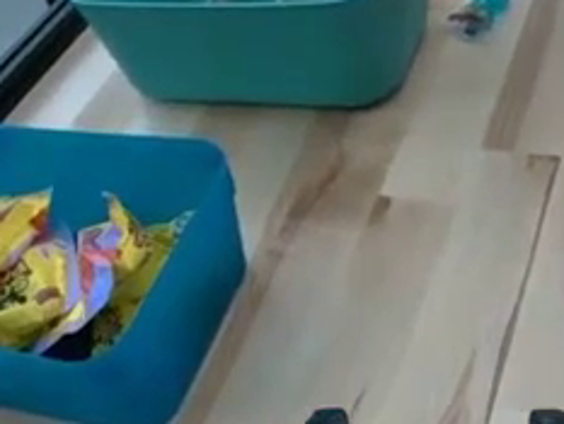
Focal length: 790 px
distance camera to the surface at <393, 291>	364 mm
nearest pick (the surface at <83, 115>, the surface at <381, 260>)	the surface at <381, 260>
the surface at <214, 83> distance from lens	481 mm
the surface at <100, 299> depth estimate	326 mm
